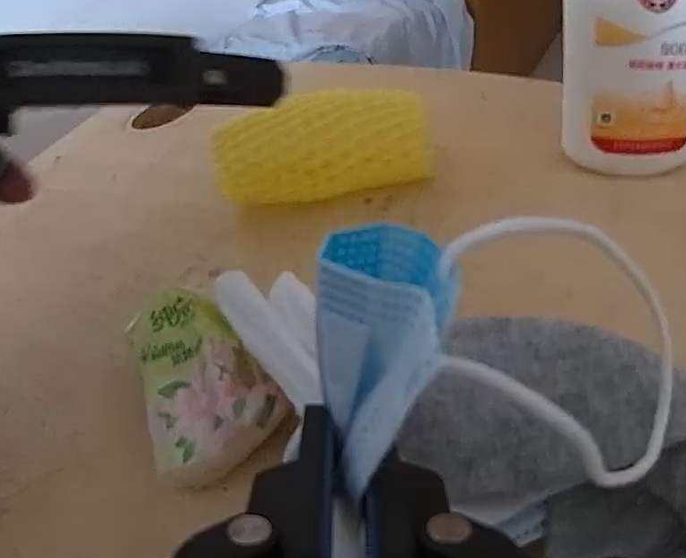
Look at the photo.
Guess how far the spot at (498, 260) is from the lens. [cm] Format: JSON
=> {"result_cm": 23.1}
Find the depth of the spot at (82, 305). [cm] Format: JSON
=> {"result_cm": 26.0}
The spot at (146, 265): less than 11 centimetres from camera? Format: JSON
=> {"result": false}
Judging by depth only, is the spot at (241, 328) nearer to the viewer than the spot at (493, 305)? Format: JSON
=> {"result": true}
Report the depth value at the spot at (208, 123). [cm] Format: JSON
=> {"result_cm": 39.2}
